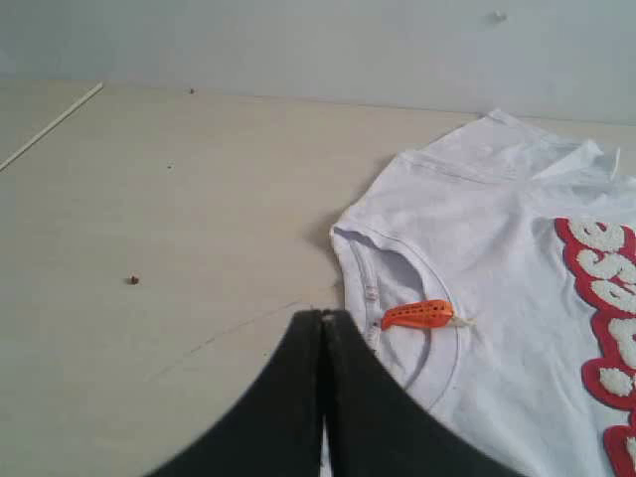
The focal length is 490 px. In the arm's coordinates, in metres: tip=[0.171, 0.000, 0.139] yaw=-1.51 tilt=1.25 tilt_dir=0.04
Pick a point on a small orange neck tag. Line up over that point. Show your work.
Small orange neck tag: at (417, 314)
Spot straight below the gripper: below the image
Error right in the image ~ 0.079 m
Error up in the image ~ 0.146 m
Image right, in the arm's axes = (cos(yaw), sin(yaw)) = (cos(-1.51), sin(-1.51)) = (0.061, -0.998)
Image up, in the arm's axes = (-sin(yaw), cos(yaw)) = (0.998, 0.061)
Move = error right * image right + error up * image up = 0.079 * (0.061, -0.998) + 0.146 * (0.998, 0.061) = (0.151, -0.070) m
Goal = tip + move = (0.171, 0.000) + (0.151, -0.070) = (0.322, -0.070) m
Length of the move = sqrt(0.151**2 + (-0.070)**2) = 0.166 m
Lined up to begin with (within 0.02 m)? 0.166 >= 0.02, so no
